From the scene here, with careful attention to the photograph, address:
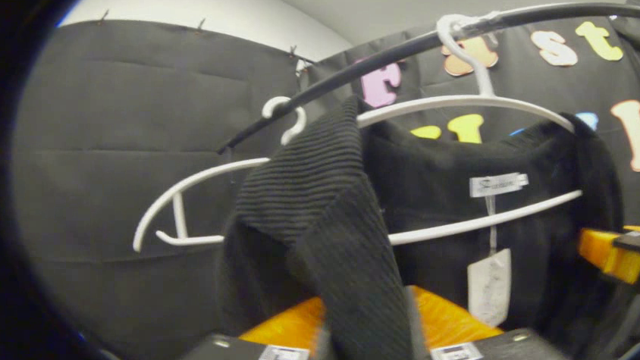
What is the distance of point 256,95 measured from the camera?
1129mm

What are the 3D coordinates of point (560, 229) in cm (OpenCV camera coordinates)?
(20.9, 5.7, 13.2)

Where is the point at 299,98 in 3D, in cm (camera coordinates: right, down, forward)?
(-2.9, -11.6, 29.3)

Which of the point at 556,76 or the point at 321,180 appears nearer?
the point at 321,180

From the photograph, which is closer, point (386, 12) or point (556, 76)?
point (556, 76)

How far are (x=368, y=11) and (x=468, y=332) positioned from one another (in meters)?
3.039

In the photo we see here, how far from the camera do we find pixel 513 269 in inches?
5.58

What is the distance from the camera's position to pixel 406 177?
151 millimetres

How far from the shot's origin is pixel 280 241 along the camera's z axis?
0.380 ft

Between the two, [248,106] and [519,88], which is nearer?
[519,88]

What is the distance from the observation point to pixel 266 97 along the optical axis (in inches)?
46.06

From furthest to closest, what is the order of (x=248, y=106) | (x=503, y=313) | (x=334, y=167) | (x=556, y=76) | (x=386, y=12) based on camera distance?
1. (x=386, y=12)
2. (x=248, y=106)
3. (x=556, y=76)
4. (x=503, y=313)
5. (x=334, y=167)

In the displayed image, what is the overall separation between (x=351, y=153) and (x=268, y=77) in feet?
4.238

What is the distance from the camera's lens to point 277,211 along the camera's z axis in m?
0.121

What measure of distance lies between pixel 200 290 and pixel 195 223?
29.0 centimetres

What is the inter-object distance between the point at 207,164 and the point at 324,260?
3.023ft

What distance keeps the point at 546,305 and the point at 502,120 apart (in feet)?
2.663

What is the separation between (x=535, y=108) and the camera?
0.441ft

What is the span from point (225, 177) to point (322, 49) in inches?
78.28

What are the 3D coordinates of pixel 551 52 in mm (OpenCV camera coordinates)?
(895, -590, 496)

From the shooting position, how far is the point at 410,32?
38.80 inches

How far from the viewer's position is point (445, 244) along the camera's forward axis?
148 millimetres

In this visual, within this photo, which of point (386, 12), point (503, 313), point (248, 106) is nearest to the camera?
point (503, 313)
